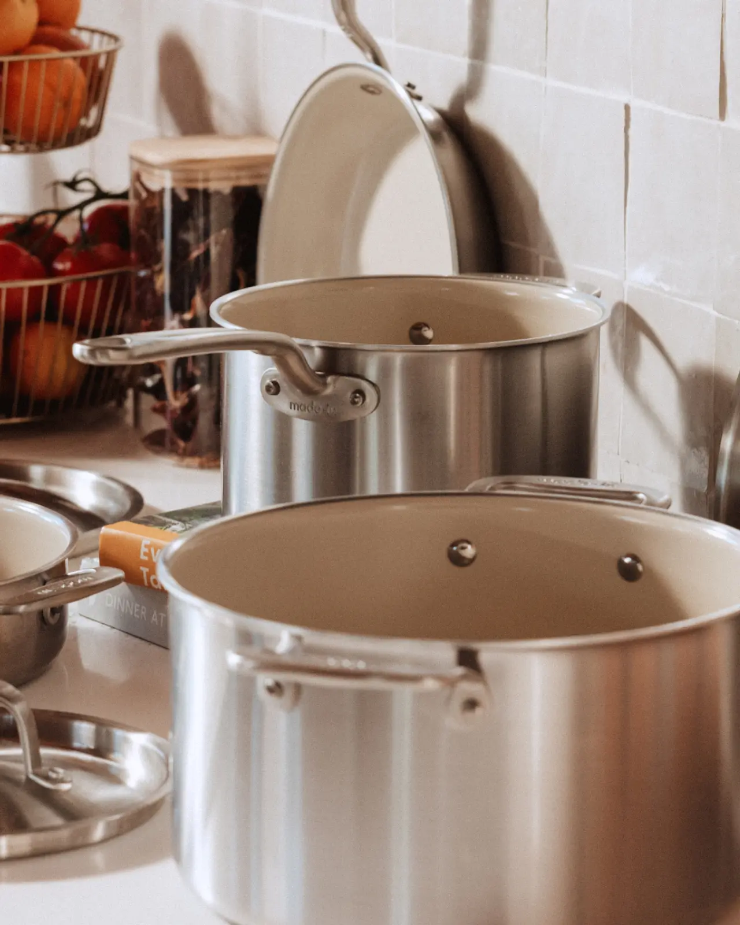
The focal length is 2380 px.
For this image, determine the depth of the glass storage jar. Give it in metres.
1.49

i need the depth for the orange @ x=73, y=45
Give it in metres.
1.63

What's the distance from my viewpoint to point x=468, y=451? Give it in metres.
1.10

Straight-line distance, the glass storage jar @ x=191, y=271 to the stainless steel pot @ x=392, y=384? Give it in metres.
0.44

Please report the distance between the lens and the stainless steel pot @ x=392, y=384. Give it in metres.
1.08

